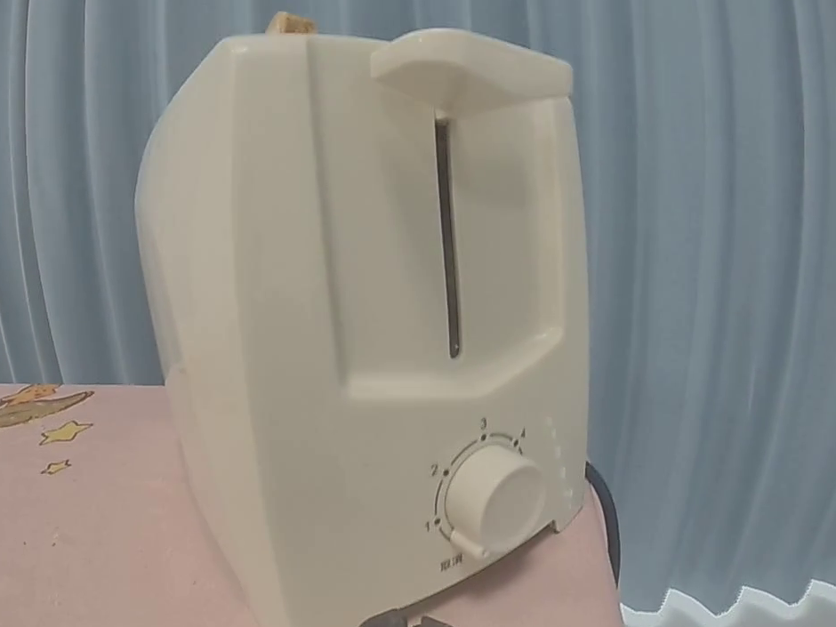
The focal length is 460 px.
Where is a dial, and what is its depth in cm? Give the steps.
Location: (494, 499)
Opposite edges: (456, 546), (526, 458)
Size in pixels = sqrt((526 - 456)**2 + (546 - 458)**2) = 112 px
True size ~ 3.2 cm
Distance from the camera = focal length * true size / size in pixels = 460 * 3.2 / 112 = 13.1 cm
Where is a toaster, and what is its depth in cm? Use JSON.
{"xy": [364, 234], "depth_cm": 10.0}
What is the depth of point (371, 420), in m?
0.11
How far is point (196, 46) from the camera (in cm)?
71.3
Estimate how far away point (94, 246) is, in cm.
91.4
